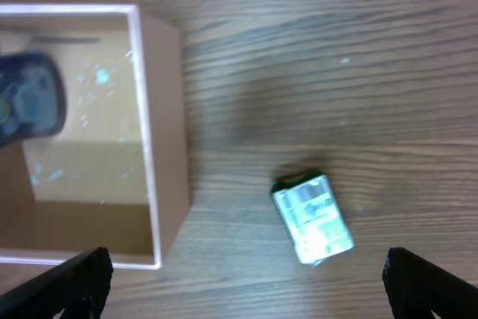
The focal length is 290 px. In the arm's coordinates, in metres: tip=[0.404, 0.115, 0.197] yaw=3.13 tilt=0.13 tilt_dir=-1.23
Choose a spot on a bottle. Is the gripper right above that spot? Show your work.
Bottle: pixel (14, 107)
Going straight down, the gripper lands at: (253, 131)
Offset right in the image ≈ -0.193 m
Offset up in the image ≈ 0.031 m
Image right, in the arm's axes = (cos(yaw), sin(yaw)) = (cos(3.13), sin(3.13)) = (-1.000, 0.012)
Image up, in the arm's axes = (-sin(yaw), cos(yaw)) = (-0.012, -1.000)
Move = offset right · image right + offset up · image up = -0.193 · (-1.000, 0.012) + 0.031 · (-0.012, -1.000) = (0.193, -0.033) m
Goal = tip + move = (0.404, 0.115) + (0.193, -0.033) = (0.597, 0.082) m
Length of the move = √(0.193² + (-0.033)²) = 0.196 m
Lined up (within 0.02 m)? 0.196 ≥ 0.02, so no
